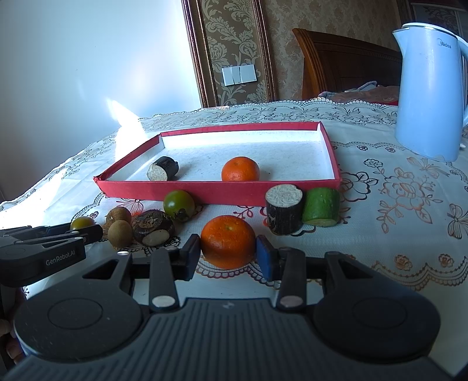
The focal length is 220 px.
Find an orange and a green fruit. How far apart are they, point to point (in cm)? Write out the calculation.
Orange: pixel (226, 238), depth ≈ 13.4 cm
Green fruit: pixel (179, 205), depth ≈ 21.6 cm
Difference in the image plane ≈ 5.0 cm
Depth difference = 21.6 - 13.4 = 8.2 cm
Straight-line distance = sqrt(difference in the image plane^2 + depth difference^2) = sqrt(5.0^2 + 8.2^2) = 9.6 cm
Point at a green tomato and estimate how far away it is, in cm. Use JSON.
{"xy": [83, 221], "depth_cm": 20.6}
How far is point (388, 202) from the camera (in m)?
0.188
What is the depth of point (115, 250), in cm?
20.0
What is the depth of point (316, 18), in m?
1.024
